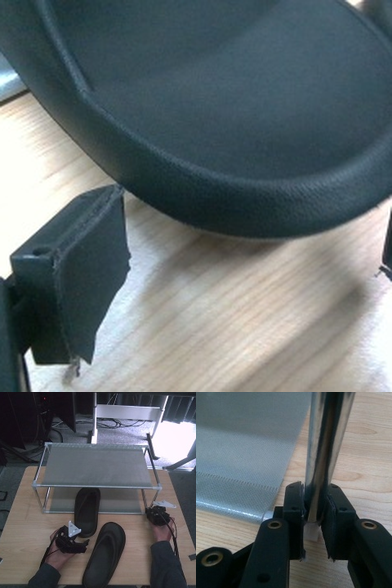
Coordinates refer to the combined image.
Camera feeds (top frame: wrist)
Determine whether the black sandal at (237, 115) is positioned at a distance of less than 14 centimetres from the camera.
Yes
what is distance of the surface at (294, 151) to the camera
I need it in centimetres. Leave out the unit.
8.3
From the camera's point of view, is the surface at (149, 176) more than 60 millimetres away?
Yes
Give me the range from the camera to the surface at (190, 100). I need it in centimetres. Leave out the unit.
9.5
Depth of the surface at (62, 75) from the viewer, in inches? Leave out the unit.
3.9
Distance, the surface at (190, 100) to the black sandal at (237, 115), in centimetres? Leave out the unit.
1.4
